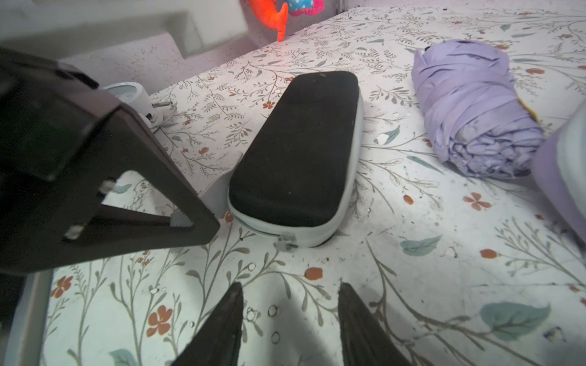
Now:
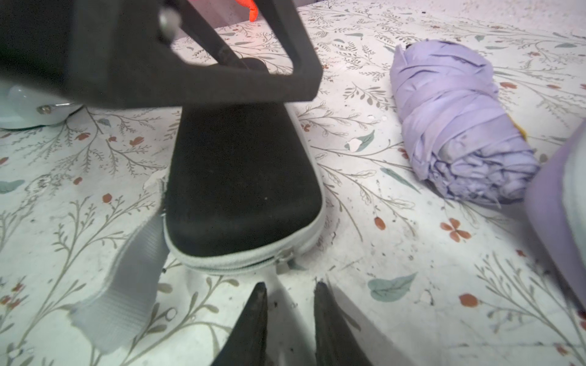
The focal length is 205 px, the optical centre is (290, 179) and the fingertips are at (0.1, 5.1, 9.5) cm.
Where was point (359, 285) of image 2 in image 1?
[393, 245]
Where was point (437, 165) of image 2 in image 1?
[455, 147]
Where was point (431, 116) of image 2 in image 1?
[448, 108]
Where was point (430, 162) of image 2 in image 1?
[448, 145]
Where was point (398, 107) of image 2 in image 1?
[421, 103]
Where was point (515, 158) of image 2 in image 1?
[523, 135]
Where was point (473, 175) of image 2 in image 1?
[487, 152]
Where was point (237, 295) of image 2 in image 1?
[297, 254]
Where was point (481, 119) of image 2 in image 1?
[492, 105]
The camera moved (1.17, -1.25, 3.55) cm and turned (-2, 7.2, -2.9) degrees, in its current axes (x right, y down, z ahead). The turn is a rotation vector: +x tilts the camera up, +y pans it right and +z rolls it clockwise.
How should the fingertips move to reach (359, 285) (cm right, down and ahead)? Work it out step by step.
In image 1: (393, 245)
Lens distortion: small
Without the rotation = (393, 245) rotated by (2, -7.2, 2.9) degrees = (359, 238)
Shift in y = 238 - 285 = -47 px
Pixels from centre = 238 - 179 = 59 px
Depth = (focal length * move down - pixels from centre * move ahead) / shift = (205 * (-1.25) - 59 * 3.55) / (-47) = (-256.25 - 209.45) / (-47) = -465.7 / (-47) = 9.9 cm
Right of the camera ≈ 3.3 cm
Down from the camera ≈ 4.8 cm
Offset = (right, down, depth) - fingertips = (3.3, 4.8, 9.9) - (0.1, 5.1, 9.5) = (3.2, -0.3, 0.4) cm
Would closing now pinch that exact spot? maybe
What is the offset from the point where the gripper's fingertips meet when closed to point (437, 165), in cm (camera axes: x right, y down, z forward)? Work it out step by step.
In image 1: (455, 147)
Lens distortion: small
Without the rotation = (455, 147) rotated by (2, -7.2, 2.9) degrees = (418, 150)
Shift in x = 418 - 437 = -19 px
Pixels from centre = 418 - 290 = 128 px
Depth = (focal length * move right - pixels from centre * move ahead) / shift = (205 * 1.17 - 128 * 3.55) / (-19) = (239.85 - 454.4) / (-19) = -214.55 / (-19) = 11.3 cm
Right of the camera = (x - centre x) * depth / focal length = (437 - 290) * 11.3 / 205 = 8.1 cm
Down from the camera = (y - centre y) * depth / focal length = (165 - 179) * 11.3 / 205 = -0.8 cm
Offset = (right, down, depth) - fingertips = (8.1, -0.8, 11.3) - (0.1, 5.1, 9.5) = (8.0, -5.9, 1.8) cm
Would closing now pinch that exact spot? no
